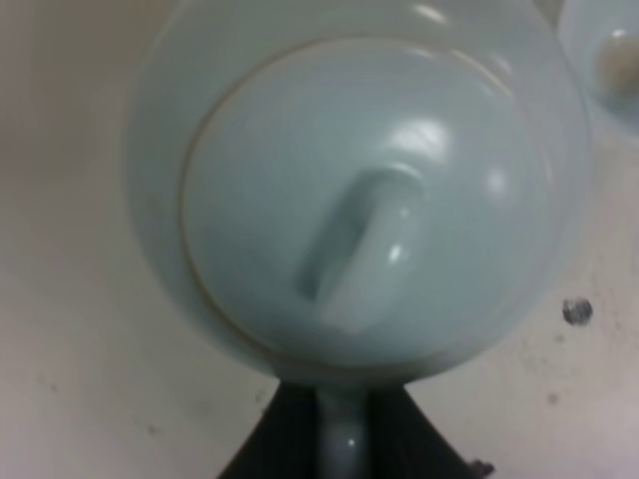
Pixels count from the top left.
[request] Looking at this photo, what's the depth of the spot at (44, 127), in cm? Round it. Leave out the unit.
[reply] 22
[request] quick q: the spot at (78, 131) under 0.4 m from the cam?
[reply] yes
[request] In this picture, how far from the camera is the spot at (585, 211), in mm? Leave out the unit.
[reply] 203
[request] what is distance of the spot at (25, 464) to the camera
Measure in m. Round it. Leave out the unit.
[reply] 0.24
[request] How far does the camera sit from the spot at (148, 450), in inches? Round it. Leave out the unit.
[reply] 9
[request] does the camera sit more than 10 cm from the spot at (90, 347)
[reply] yes
